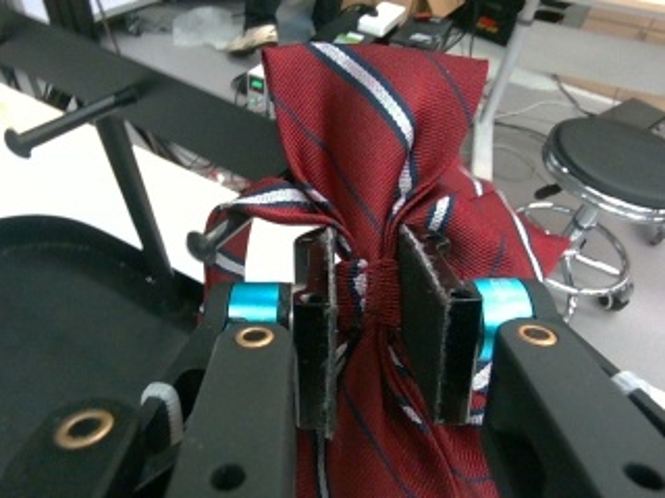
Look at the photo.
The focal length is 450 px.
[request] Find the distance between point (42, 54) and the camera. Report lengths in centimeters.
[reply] 15.5 cm, roughly.
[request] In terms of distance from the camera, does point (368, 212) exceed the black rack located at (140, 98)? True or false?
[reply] False
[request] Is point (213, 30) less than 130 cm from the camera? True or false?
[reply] False
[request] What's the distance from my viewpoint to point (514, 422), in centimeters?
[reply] 6.4 cm.
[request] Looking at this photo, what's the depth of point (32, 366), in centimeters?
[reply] That's 26.2 cm.
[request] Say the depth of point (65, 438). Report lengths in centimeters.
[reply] Around 5.0 cm.
